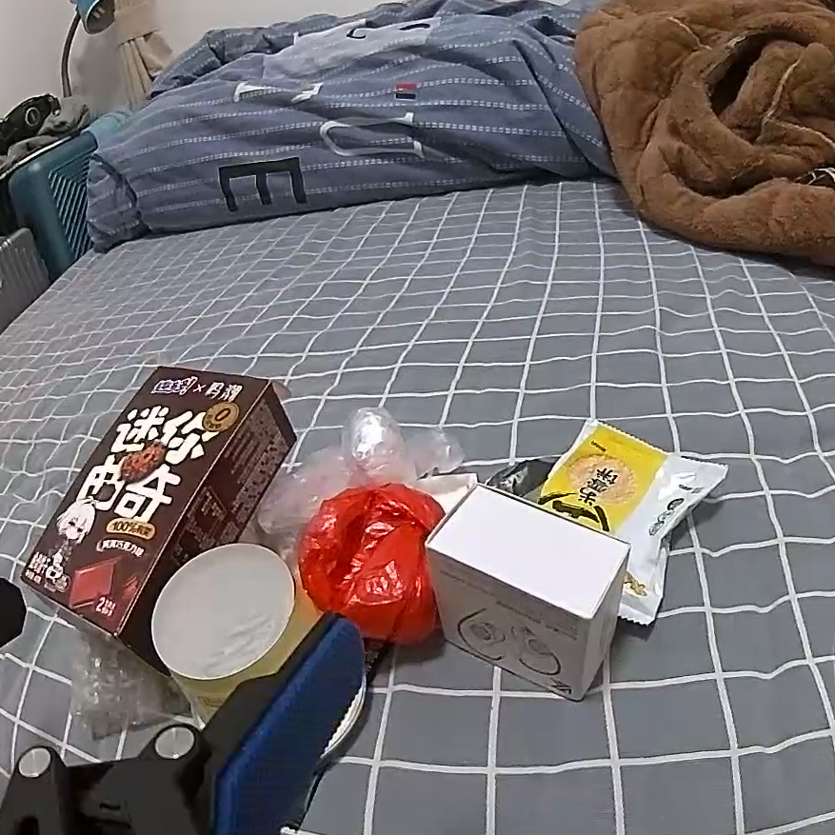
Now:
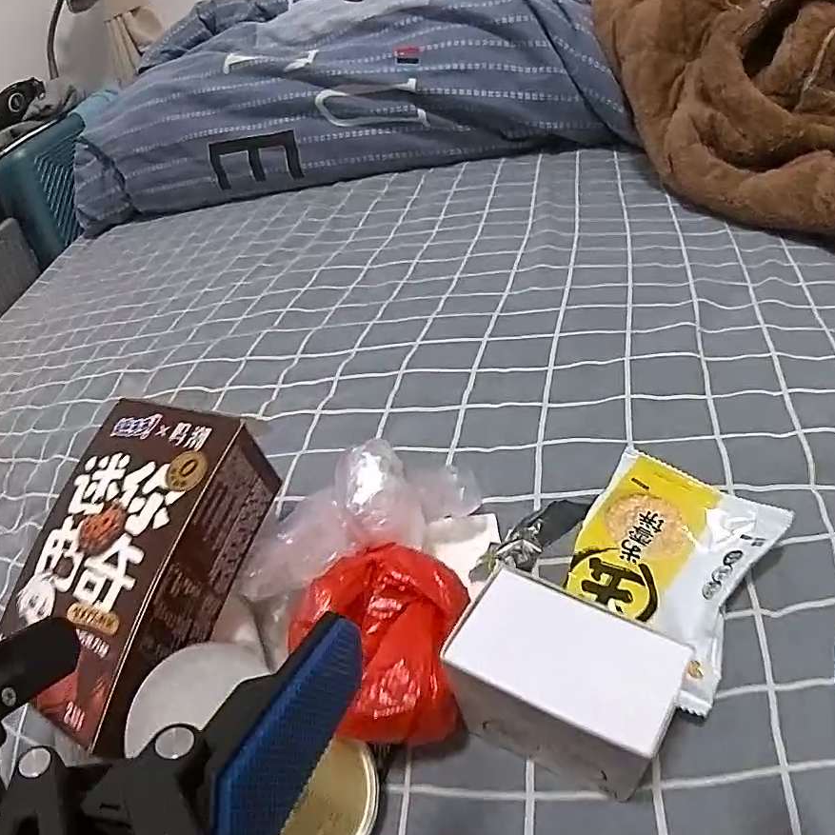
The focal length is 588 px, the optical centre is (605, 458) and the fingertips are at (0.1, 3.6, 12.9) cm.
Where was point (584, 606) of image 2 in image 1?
[551, 515]
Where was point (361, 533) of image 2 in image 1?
[362, 477]
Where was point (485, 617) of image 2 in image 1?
[465, 516]
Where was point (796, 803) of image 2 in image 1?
[730, 705]
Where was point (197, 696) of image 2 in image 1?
[222, 589]
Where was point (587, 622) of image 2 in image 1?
[554, 524]
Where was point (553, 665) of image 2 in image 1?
[525, 552]
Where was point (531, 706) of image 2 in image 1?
[501, 584]
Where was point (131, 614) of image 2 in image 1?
[168, 524]
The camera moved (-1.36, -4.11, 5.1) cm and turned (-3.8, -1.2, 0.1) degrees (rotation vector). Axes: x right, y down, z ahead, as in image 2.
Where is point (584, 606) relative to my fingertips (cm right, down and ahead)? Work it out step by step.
Match in image 1: (551, 515)
Lens distortion: small
Corrected for the turn = (551, 515) rotated by (3.8, 1.2, -0.1) degrees = (564, 476)
Shift in y = 476 − 606 = -130 px
Pixels from centre = 476 − 458 = 18 px
Depth = (focal length × move down − pixels from centre × move ahead) ÷ shift = (588 × (-4.11) − 18 × 5.1) ÷ (-130) = (-2416.68 − 91.8) ÷ (-130) = -2508.48 ÷ (-130) = 19.3 cm
Right of the camera = (x − centre x) × depth ÷ focal length = (584 − 605) × 19.3 ÷ 588 = -0.7 cm
Down from the camera = (y − centre y) × depth ÷ focal length = (606 − 458) × 19.3 ÷ 588 = 4.9 cm
Offset = (right, down, depth) − fingertips = (-0.7, 4.9, 19.3) − (0.1, 3.6, 12.9) = (-0.8, 1.3, 6.4) cm
Between the fingers? no
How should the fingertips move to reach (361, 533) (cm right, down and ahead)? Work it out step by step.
Match in image 1: (362, 477)
Lens distortion: significant, but it mostly cancels in the depth
Corrected for the turn = (362, 477) rotated by (3.8, 1.2, -0.1) degrees = (376, 438)
Shift in y = 438 − 533 = -95 px
Pixels from centre = 438 − 458 = -20 px
Depth = (focal length × move down − pixels from centre × move ahead) ÷ shift = (588 × (-4.11) − (-20) × 5.1) ÷ (-95) = (-2416.68 − (-102)) ÷ (-95) = -2314.68 ÷ (-95) = 24.4 cm
Right of the camera ≈ -10.9 cm
Down from the camera ≈ 3.4 cm
Offset = (right, down, depth) − fingertips = (-10.9, 3.4, 24.4) − (0.1, 3.6, 12.9) = (-11.0, -0.2, 11.5) cm
Between the fingers? no
